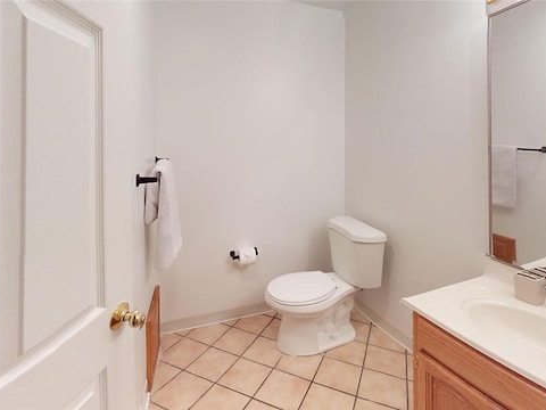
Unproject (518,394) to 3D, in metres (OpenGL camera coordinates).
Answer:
(0.63, -0.49, -0.76)

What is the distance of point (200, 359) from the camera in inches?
73.2

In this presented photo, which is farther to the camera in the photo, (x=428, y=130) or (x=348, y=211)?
(x=348, y=211)

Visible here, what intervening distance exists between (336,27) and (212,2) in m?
0.96

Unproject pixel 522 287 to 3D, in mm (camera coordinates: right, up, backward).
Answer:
(920, -304, -1091)

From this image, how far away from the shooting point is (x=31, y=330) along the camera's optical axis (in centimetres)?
49

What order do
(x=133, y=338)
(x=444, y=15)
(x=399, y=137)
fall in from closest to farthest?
(x=133, y=338), (x=444, y=15), (x=399, y=137)

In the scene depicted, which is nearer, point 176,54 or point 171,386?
point 171,386

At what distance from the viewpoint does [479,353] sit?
0.86m

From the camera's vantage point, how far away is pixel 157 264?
1.49 m

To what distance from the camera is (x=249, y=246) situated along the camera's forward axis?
229 cm

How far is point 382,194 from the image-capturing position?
205 centimetres

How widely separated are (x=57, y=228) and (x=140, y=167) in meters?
0.78

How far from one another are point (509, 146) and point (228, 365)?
5.97ft

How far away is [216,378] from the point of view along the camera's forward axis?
66.3 inches

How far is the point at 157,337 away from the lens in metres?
1.83

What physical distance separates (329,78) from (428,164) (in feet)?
3.71

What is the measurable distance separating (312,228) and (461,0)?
5.46ft

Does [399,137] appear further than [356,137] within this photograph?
No

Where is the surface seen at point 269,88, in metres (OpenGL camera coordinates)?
(-0.03, 0.87, -2.25)

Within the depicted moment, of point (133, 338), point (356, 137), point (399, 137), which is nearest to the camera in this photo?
point (133, 338)

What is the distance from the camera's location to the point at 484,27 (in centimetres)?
135

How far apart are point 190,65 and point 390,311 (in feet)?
6.99
